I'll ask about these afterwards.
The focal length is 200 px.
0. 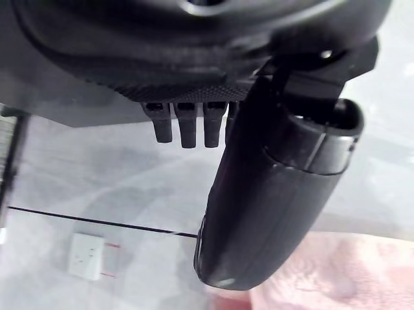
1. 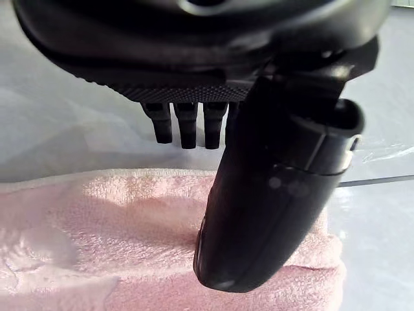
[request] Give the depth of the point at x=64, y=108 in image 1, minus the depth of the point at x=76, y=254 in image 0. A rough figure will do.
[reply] -0.26m.
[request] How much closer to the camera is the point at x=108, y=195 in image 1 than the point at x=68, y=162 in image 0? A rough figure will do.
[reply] 0.42m.
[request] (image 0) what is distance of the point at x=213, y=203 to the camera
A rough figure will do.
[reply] 0.07m.
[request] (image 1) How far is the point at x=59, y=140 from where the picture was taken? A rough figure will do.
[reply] 0.19m.
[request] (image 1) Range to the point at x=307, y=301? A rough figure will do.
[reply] 0.12m.
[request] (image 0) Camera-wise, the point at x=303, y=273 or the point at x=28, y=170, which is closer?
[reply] The point at x=303, y=273.
